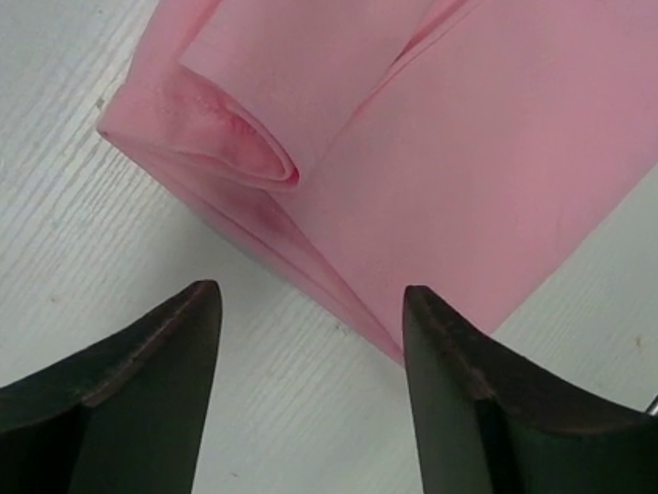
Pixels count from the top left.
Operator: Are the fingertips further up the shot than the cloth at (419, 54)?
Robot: No
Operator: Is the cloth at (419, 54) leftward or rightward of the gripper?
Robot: Right
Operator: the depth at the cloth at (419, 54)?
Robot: Approx. 232 mm
